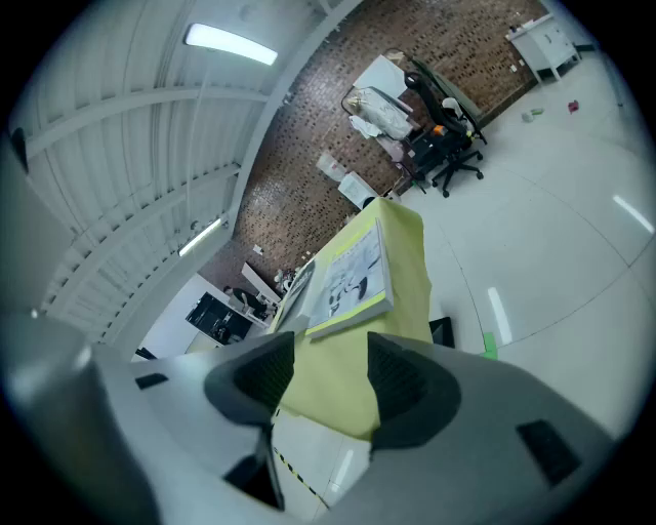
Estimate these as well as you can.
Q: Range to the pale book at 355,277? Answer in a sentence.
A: The z-distance from the camera to the pale book at 355,277 is 0.270 metres.
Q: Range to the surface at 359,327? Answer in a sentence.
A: The z-distance from the camera to the surface at 359,327 is 0.220 metres.
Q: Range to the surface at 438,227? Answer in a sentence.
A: The z-distance from the camera to the surface at 438,227 is 1.172 metres.
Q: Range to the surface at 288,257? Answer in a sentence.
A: The z-distance from the camera to the surface at 288,257 is 4.058 metres.
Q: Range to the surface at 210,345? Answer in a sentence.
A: The z-distance from the camera to the surface at 210,345 is 4.633 metres.
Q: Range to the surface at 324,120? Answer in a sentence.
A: The z-distance from the camera to the surface at 324,120 is 1.834 metres.
